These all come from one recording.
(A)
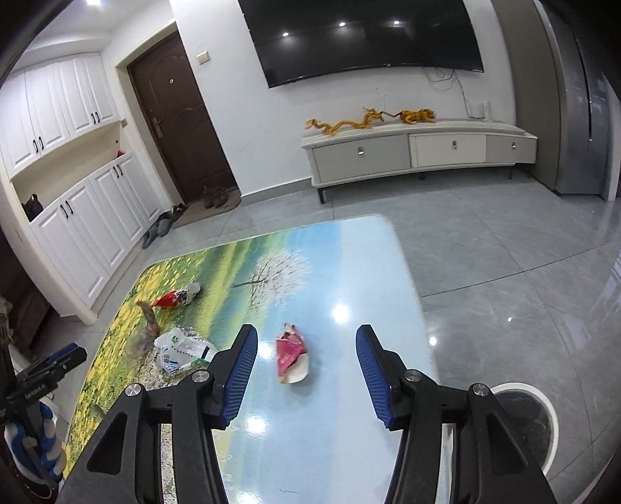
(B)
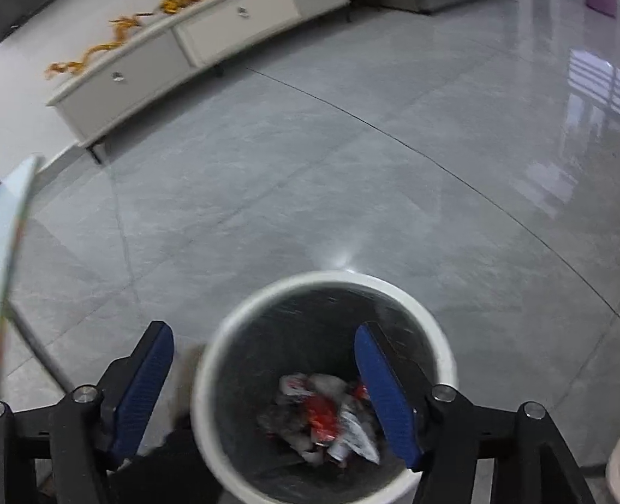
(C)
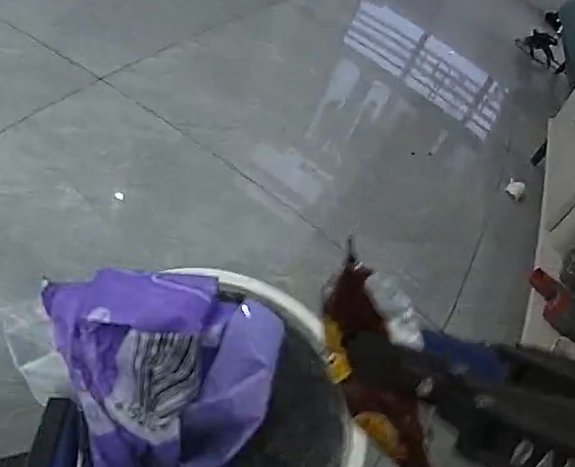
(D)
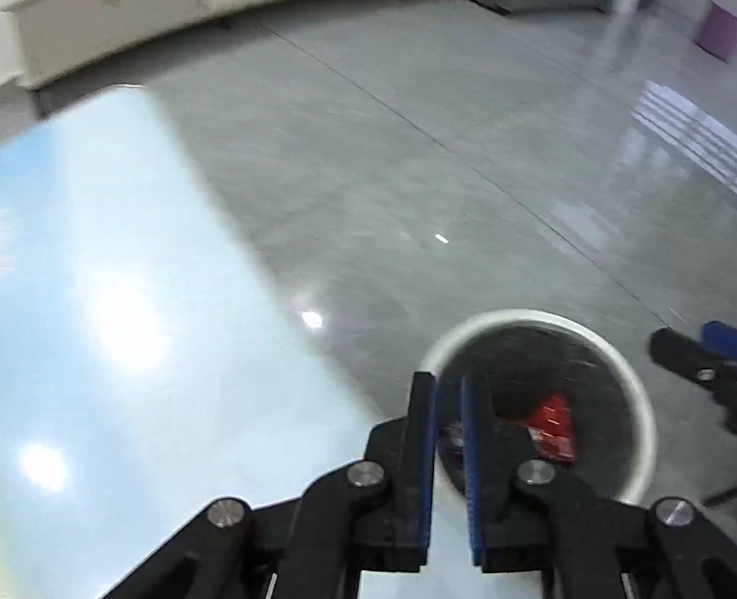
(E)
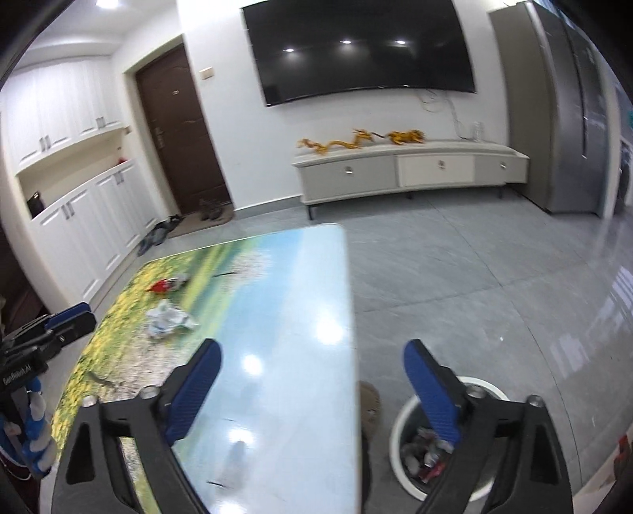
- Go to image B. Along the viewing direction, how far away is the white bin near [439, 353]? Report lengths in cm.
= 29.1
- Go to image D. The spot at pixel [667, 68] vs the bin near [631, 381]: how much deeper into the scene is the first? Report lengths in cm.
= 122.1
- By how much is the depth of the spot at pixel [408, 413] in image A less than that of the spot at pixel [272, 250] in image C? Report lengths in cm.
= 83.0
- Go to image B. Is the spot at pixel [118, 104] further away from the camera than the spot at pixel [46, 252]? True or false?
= True
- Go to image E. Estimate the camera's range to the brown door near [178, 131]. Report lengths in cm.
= 192.9
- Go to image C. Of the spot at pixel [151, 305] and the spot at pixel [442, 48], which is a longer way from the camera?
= spot at pixel [442, 48]
